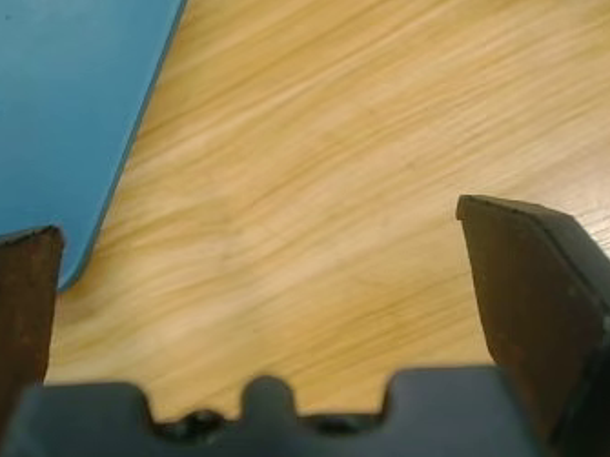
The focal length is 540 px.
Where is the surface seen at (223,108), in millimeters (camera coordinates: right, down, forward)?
(-43, -63, 286)

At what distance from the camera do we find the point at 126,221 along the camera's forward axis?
285mm

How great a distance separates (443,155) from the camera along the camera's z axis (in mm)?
271

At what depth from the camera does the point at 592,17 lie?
271 mm

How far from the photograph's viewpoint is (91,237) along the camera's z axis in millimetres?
275

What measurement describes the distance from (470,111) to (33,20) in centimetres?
24.2

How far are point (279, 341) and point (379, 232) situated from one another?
74 mm

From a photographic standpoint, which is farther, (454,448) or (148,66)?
(148,66)

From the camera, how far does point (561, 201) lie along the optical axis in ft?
0.862

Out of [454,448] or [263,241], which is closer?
[454,448]

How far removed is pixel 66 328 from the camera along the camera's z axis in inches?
11.13

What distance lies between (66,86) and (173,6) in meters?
0.075

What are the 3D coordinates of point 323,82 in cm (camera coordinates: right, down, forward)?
(0.9, -7.4, 28.2)

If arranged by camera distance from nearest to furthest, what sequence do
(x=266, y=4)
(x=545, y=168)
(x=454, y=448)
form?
1. (x=454, y=448)
2. (x=545, y=168)
3. (x=266, y=4)

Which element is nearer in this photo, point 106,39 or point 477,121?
point 477,121

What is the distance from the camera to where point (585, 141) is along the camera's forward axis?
10.42 inches

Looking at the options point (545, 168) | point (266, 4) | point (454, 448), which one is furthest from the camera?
point (266, 4)

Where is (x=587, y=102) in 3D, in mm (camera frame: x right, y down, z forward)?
(131, -58, 267)

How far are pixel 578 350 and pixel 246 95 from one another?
0.763 feet

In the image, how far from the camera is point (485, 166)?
0.880ft

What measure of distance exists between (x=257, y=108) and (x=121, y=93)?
0.076 m

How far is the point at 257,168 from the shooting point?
281mm

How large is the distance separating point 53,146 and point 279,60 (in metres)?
0.132
